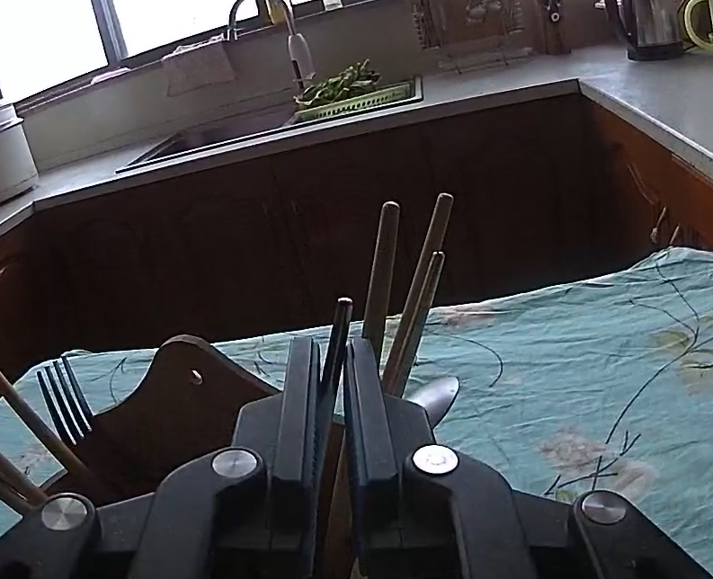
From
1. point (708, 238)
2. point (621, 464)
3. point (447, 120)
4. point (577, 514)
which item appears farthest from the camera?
point (447, 120)

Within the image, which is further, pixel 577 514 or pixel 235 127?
pixel 235 127

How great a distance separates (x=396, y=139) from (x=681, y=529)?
0.933 m

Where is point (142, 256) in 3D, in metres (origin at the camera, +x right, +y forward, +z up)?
(-0.518, 1.274, 0.071)

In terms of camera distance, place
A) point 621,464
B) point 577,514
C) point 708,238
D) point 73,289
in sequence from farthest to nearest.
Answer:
point 73,289
point 708,238
point 621,464
point 577,514

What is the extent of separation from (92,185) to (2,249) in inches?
10.84

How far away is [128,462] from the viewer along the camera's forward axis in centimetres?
21.6

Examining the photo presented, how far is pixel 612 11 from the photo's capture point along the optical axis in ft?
3.177

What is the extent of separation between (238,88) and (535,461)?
1485 millimetres

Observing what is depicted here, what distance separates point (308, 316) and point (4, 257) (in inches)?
29.44

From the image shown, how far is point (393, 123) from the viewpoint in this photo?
1041 mm

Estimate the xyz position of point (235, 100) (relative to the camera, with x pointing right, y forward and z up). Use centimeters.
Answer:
(-36.2, 155.5, 56.1)

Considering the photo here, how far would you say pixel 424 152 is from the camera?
1067mm

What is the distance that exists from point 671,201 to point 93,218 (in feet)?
3.998

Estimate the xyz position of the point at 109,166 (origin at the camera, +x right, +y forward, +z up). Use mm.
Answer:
(-653, 1331, 311)

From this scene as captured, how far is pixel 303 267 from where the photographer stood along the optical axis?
1224 millimetres

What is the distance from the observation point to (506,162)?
3.462ft

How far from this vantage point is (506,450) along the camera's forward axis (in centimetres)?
32.2

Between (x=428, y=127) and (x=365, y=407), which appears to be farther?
(x=428, y=127)

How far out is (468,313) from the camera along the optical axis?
0.461 meters

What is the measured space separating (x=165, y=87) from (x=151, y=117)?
0.366 feet

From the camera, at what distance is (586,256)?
112.5cm

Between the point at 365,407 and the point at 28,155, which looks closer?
the point at 365,407
